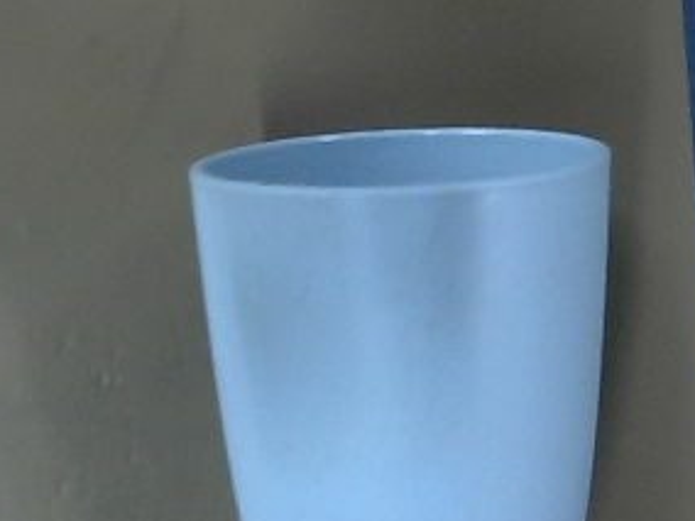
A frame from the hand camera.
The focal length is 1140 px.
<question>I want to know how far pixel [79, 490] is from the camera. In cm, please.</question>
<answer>roughly 25.2 cm</answer>
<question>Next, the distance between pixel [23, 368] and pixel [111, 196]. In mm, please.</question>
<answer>roughly 42 mm</answer>
